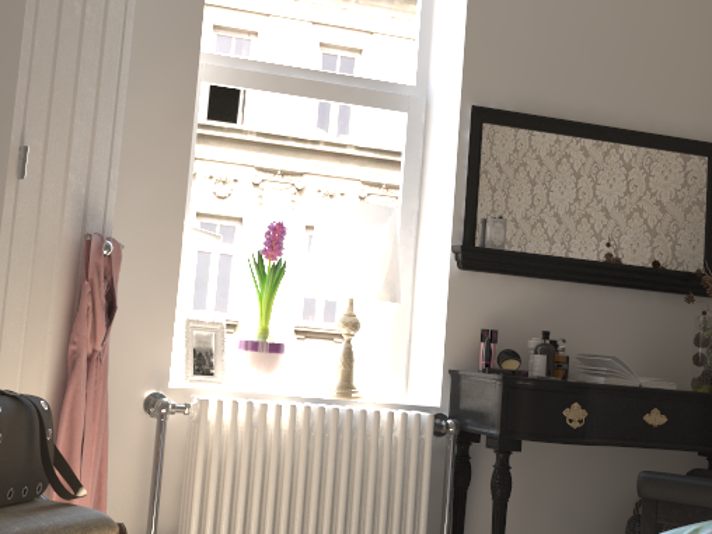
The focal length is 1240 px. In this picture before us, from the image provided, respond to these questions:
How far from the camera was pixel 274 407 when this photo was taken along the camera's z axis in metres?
3.86

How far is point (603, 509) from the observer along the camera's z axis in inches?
177

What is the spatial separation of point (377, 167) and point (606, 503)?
142 centimetres

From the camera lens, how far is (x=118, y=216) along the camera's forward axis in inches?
151

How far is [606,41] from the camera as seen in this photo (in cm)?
457

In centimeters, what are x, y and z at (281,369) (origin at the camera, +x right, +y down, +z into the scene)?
(-25, 33, 410)

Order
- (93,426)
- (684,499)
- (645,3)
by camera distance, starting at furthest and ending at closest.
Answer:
(645,3) > (684,499) > (93,426)

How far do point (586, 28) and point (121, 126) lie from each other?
1871 mm

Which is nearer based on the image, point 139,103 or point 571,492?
point 139,103

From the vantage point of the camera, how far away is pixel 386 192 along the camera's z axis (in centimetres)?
448

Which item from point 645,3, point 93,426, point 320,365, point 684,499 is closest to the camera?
point 93,426

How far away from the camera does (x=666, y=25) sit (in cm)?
468

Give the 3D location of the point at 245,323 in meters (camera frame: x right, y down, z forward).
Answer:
(-0.38, 0.19, 4.25)

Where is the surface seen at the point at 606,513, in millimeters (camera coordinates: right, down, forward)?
(865, 856, 4502)

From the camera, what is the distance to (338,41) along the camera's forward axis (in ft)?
14.6

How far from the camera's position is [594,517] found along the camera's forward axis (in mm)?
4484

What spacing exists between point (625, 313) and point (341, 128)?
1.21 m

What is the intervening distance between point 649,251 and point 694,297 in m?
0.25

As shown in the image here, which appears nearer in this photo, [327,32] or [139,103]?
[139,103]

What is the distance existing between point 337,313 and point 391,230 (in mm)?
407

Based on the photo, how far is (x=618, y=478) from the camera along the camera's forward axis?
4.53m

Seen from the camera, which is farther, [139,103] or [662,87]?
[662,87]

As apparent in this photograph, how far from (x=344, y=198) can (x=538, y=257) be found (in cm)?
70
